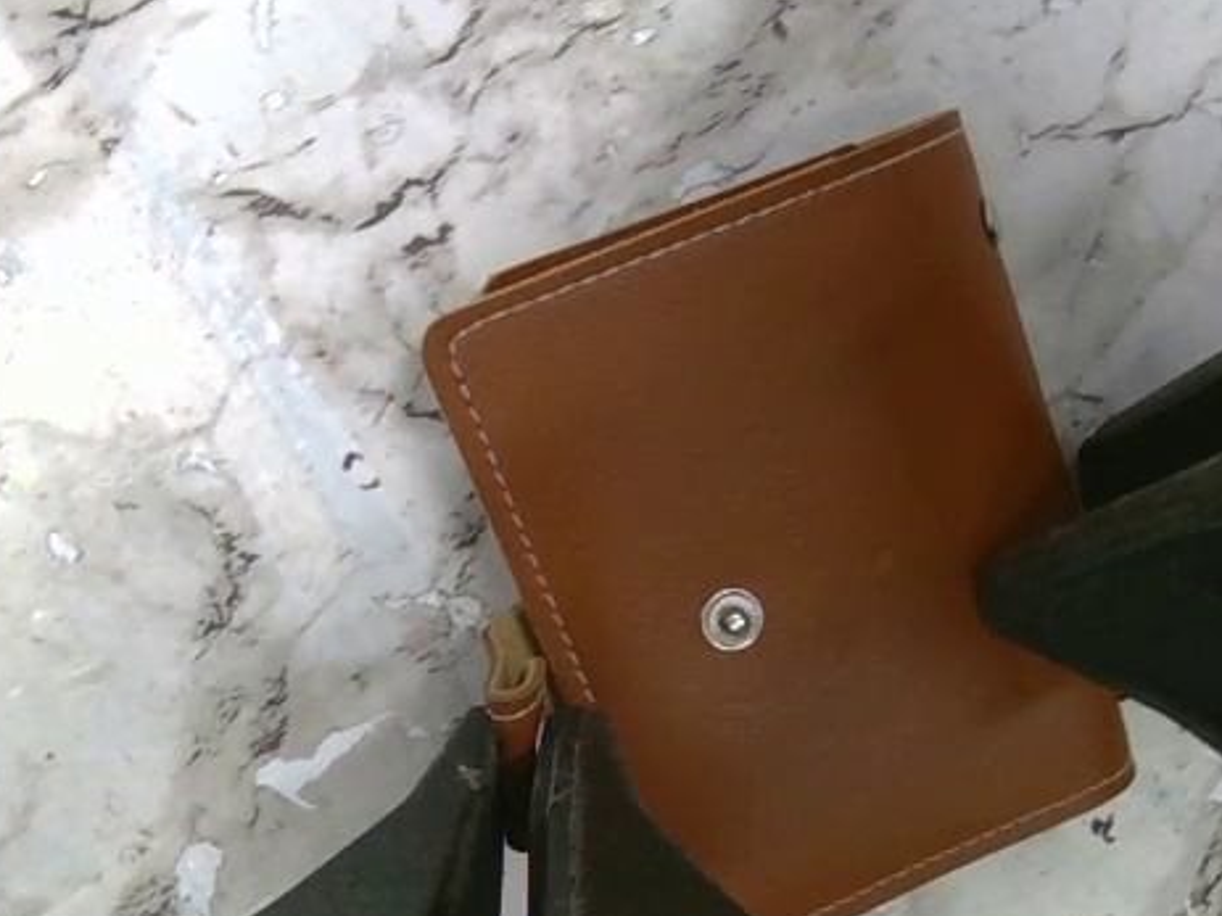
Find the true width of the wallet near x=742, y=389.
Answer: Roughly 8.4 cm
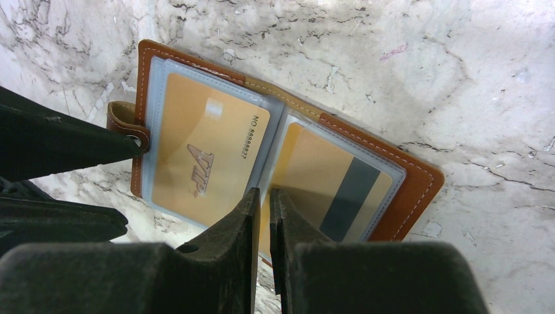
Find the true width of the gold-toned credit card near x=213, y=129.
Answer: Roughly 5.4 cm
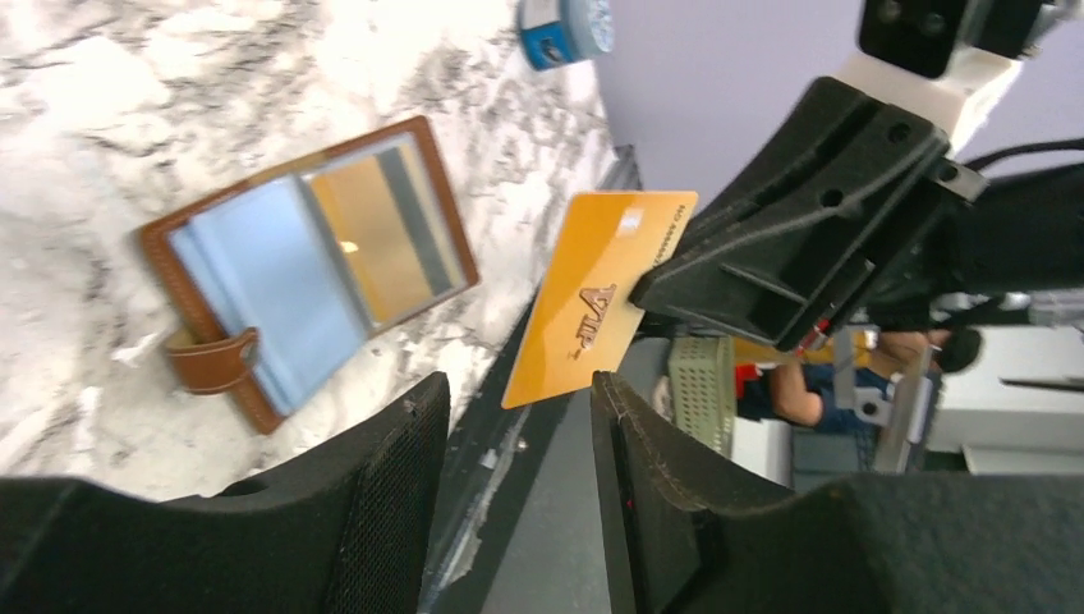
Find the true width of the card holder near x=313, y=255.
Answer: Roughly 9.9 cm
